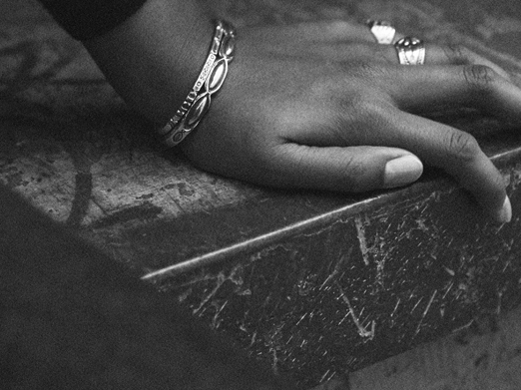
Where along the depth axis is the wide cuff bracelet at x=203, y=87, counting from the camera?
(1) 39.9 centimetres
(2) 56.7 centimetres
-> 2
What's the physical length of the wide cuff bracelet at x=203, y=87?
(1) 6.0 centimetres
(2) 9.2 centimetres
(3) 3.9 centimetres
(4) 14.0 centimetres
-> 1
